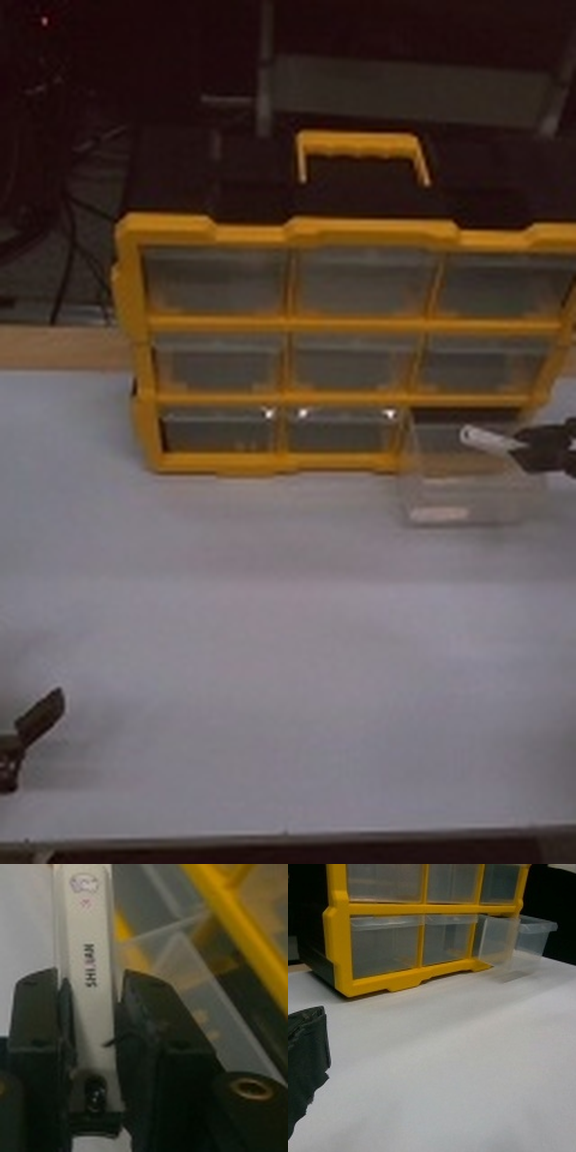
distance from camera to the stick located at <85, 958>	0.095 m
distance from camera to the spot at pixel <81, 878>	0.098 m
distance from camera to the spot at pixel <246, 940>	0.236 m
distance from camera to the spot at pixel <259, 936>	0.232 m
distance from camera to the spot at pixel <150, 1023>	0.083 m
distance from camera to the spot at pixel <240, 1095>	0.074 m
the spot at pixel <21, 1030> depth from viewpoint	0.078 m
